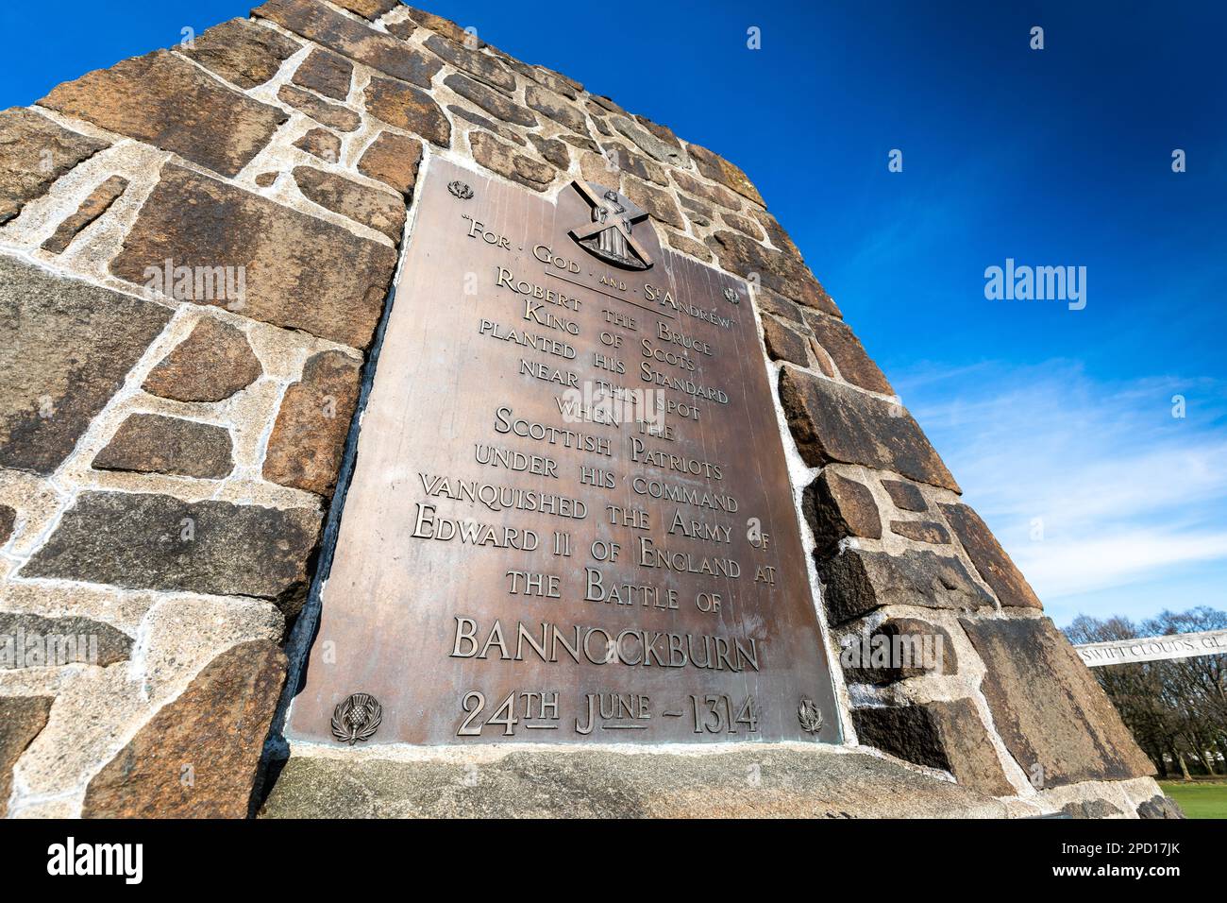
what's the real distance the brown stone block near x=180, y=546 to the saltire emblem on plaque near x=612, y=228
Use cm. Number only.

127.4

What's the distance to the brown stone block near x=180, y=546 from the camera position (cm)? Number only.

91.8

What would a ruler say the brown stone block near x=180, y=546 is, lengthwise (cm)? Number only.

36.5

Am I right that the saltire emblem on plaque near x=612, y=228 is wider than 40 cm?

Nope

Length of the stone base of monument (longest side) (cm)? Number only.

117.7

